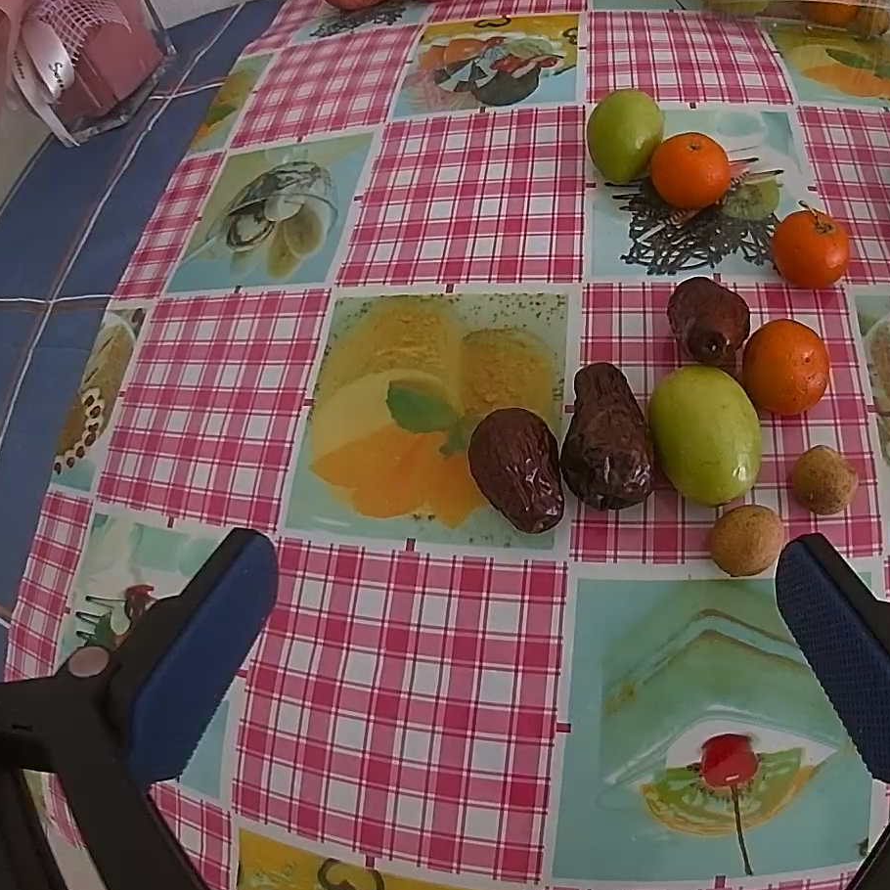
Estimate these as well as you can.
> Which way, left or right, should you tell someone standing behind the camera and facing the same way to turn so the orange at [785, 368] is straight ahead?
Right
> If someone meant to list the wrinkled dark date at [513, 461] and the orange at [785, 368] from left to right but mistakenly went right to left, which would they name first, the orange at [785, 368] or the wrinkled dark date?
The orange
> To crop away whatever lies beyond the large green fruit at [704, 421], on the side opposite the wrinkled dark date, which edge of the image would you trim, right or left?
Right
